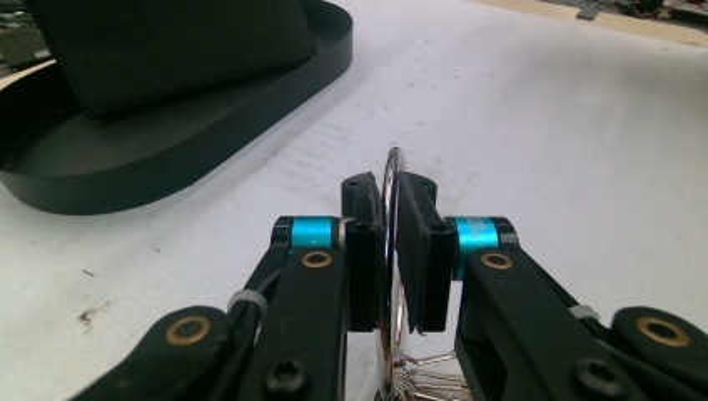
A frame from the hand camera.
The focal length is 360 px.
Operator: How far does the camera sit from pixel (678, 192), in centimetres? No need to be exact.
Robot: 22
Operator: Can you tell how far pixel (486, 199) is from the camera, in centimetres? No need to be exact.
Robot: 21
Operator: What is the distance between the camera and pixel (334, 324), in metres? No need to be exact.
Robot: 0.06
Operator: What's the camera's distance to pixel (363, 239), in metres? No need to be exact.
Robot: 0.08
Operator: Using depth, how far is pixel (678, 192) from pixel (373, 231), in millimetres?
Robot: 236
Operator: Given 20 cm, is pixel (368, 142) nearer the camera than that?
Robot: no
